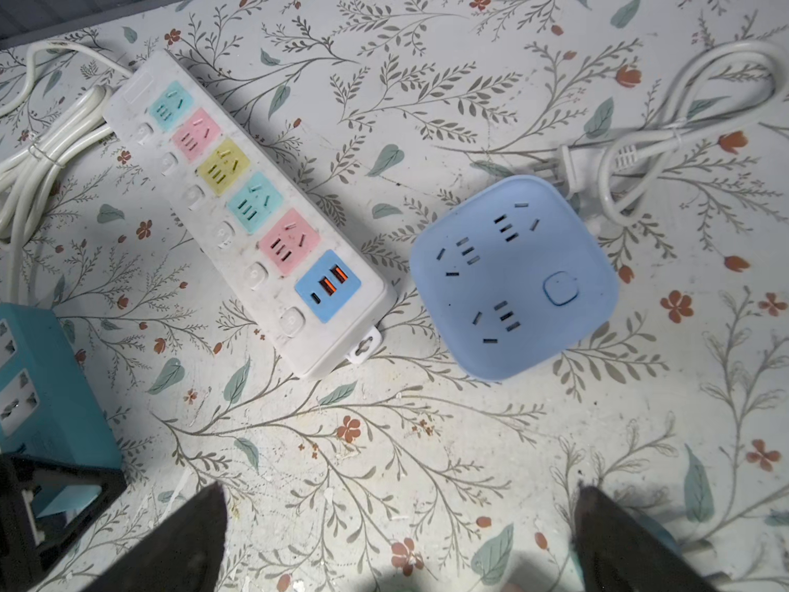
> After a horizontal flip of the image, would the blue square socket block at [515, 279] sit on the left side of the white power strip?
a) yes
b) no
a)
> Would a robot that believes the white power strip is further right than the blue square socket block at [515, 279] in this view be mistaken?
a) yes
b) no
a)
